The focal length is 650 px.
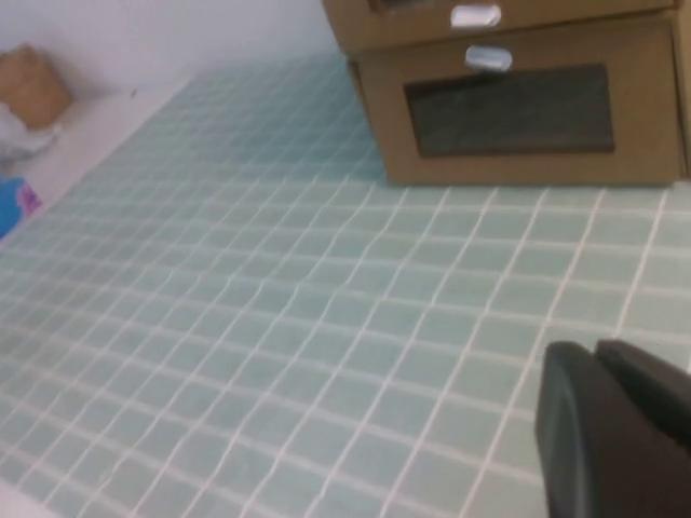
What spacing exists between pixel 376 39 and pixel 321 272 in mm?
214

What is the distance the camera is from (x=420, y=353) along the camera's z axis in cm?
49.1

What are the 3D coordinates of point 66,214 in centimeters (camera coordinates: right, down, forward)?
(-41.5, -8.0, 100.8)

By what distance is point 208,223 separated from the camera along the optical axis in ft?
2.60

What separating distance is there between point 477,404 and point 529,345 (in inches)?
2.26

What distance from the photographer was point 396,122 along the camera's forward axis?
0.61m

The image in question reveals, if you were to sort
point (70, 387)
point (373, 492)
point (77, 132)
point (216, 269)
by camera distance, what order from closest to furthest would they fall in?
point (373, 492)
point (70, 387)
point (216, 269)
point (77, 132)

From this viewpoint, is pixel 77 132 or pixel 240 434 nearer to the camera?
pixel 240 434

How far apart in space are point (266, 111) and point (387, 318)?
552mm

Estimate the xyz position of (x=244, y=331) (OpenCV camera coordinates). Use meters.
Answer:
(-0.085, 0.060, 0.599)

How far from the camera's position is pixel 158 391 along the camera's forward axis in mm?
585

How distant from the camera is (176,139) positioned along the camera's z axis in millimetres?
1059

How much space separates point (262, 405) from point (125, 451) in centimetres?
12.5

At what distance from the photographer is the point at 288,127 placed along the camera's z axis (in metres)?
0.91

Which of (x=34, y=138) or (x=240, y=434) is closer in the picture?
(x=240, y=434)

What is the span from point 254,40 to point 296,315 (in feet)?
2.30

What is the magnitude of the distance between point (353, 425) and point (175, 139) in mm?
730

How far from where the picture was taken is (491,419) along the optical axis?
422 mm

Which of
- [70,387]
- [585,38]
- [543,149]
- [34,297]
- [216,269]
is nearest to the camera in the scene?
[585,38]

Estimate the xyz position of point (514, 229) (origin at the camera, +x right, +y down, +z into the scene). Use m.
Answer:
(0.149, -0.031, 0.551)

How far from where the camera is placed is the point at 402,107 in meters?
0.60

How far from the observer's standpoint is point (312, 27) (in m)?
1.04

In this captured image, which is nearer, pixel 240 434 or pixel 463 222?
pixel 240 434
